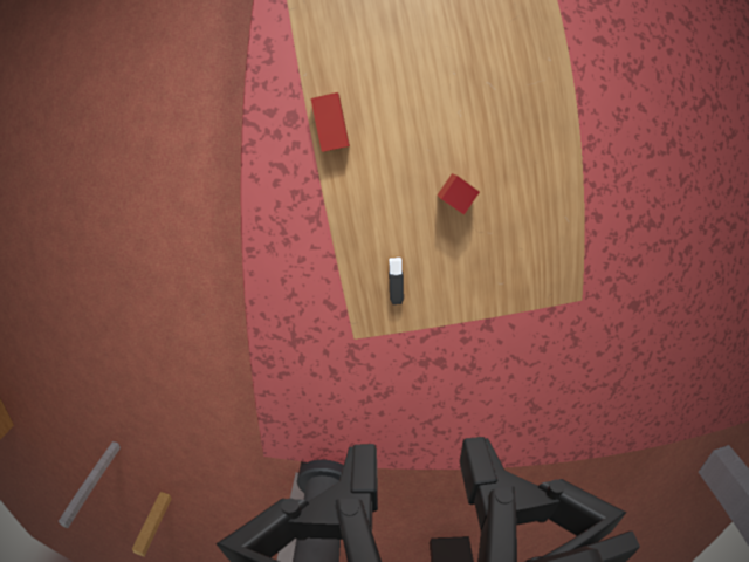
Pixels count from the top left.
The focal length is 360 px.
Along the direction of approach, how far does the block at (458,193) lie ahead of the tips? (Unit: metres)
0.260
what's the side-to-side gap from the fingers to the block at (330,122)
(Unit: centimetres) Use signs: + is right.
-5.5
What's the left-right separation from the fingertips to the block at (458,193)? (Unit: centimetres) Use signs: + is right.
6.4
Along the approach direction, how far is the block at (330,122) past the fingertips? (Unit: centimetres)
27.4
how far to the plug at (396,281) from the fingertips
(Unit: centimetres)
27.8
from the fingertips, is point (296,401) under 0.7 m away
Yes.
